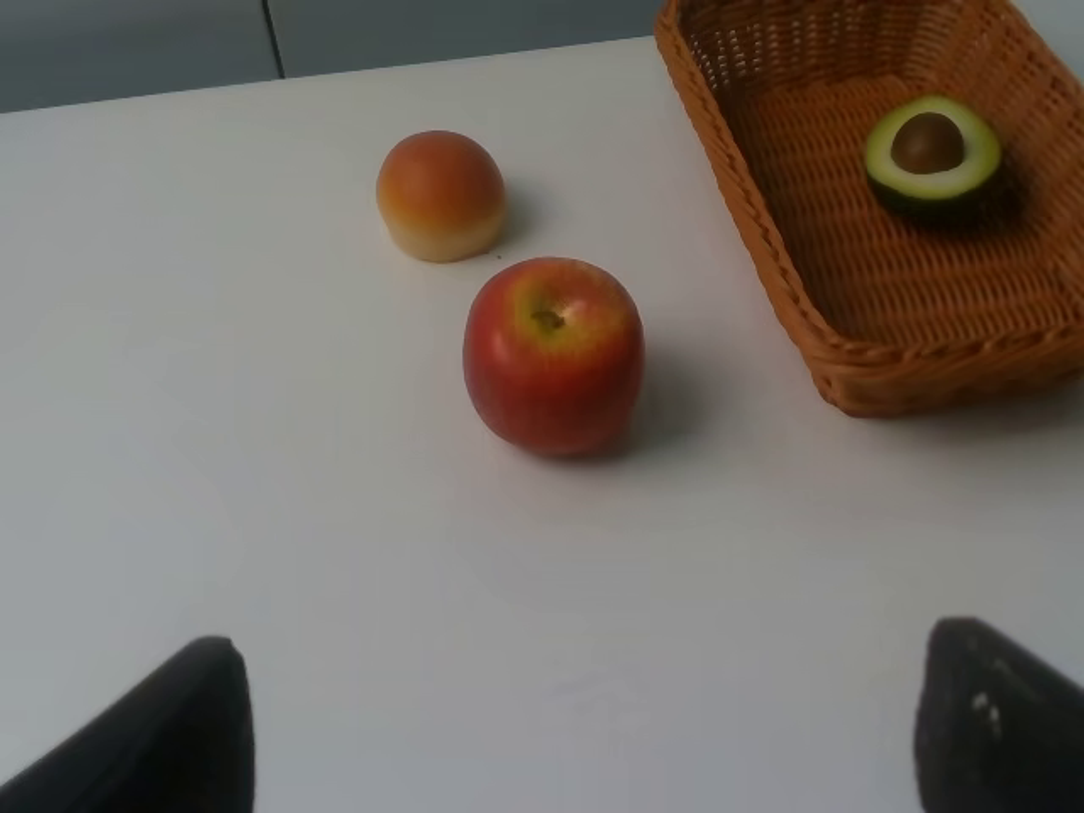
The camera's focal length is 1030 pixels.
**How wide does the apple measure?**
77 millimeters

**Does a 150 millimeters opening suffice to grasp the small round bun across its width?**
Yes

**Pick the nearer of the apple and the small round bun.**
The apple

